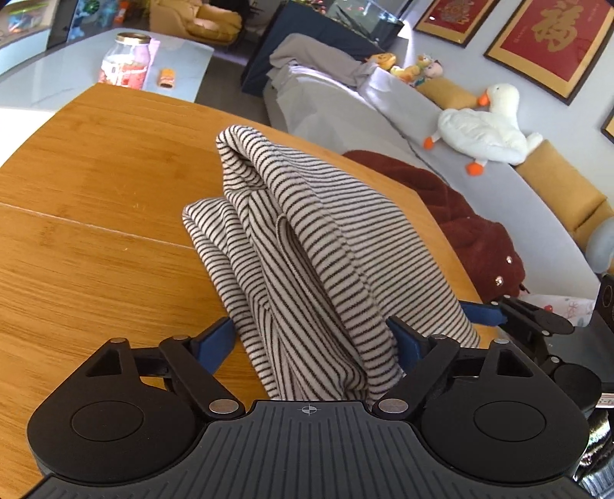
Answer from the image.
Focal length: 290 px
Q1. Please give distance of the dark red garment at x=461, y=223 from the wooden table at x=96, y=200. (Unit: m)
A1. 0.601 meters.

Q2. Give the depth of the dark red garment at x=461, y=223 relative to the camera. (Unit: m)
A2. 0.536 meters.

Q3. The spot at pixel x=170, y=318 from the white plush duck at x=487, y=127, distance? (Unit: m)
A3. 1.375 meters.

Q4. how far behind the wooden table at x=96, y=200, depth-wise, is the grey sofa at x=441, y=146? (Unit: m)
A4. 1.033 meters.

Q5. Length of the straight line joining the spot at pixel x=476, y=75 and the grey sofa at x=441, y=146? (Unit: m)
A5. 0.707 meters.

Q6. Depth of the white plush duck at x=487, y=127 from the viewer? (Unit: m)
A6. 1.010 meters.

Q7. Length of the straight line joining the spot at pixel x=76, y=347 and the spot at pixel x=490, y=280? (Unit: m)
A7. 0.551 meters.

